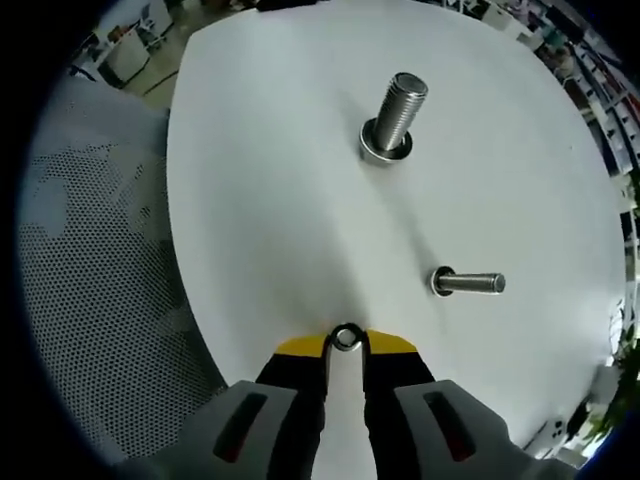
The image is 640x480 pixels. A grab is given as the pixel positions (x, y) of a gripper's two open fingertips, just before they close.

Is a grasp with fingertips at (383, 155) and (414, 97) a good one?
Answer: Yes

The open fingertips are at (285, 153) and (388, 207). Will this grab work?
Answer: No

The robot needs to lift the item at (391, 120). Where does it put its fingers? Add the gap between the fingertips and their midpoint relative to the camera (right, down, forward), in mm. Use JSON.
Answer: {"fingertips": [[363, 92], [424, 152]], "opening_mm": 55, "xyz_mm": [33, -70, 106]}

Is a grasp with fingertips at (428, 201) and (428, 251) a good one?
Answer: No

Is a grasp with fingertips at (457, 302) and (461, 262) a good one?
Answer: Yes

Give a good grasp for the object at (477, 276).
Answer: [[463, 306], [465, 258]]

